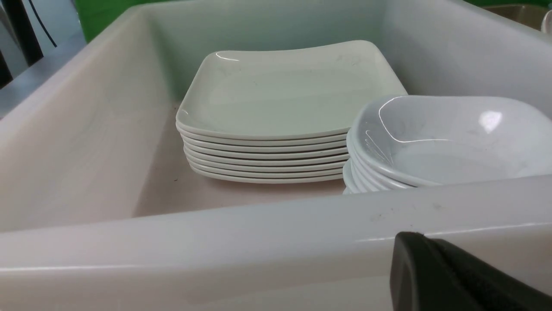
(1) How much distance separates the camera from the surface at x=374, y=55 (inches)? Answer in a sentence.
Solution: The range from the camera to the surface at x=374, y=55 is 19.6 inches.
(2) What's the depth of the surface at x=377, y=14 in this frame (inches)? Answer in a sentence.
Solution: The surface at x=377, y=14 lies at roughly 22.1 inches from the camera.
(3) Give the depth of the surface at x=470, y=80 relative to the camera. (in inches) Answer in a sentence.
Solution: The surface at x=470, y=80 appears at a camera distance of 15.0 inches.
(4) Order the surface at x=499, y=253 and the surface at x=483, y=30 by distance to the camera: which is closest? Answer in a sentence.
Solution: The surface at x=499, y=253 and the surface at x=483, y=30 differ in depth, and the closer of them is the surface at x=499, y=253.
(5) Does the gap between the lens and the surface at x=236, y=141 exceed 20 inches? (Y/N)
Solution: N.
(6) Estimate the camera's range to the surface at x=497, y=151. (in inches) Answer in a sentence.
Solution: In camera coordinates, the surface at x=497, y=151 has a depth of 10.5 inches.
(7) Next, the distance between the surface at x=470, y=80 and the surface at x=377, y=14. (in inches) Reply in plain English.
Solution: Straight-line distance, the surface at x=470, y=80 to the surface at x=377, y=14: 9.0 inches.
